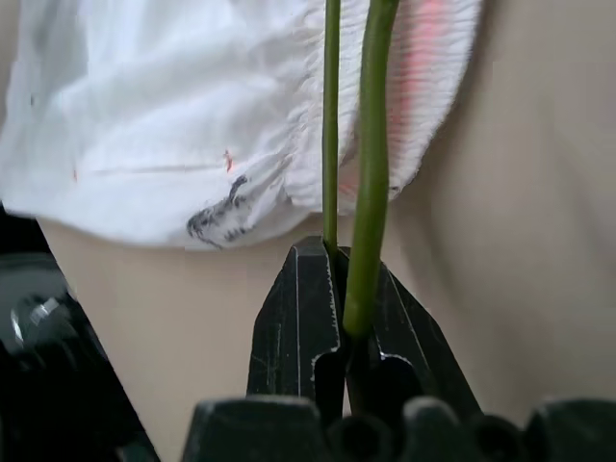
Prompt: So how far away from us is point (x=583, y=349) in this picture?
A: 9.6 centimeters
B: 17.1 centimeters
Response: A: 9.6 centimeters

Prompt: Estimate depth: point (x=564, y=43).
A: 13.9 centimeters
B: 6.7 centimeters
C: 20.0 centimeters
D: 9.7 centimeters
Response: D: 9.7 centimeters

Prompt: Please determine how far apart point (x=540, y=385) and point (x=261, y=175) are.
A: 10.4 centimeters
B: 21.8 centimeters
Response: A: 10.4 centimeters

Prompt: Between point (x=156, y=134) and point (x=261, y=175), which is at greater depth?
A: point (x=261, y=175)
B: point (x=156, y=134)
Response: B: point (x=156, y=134)

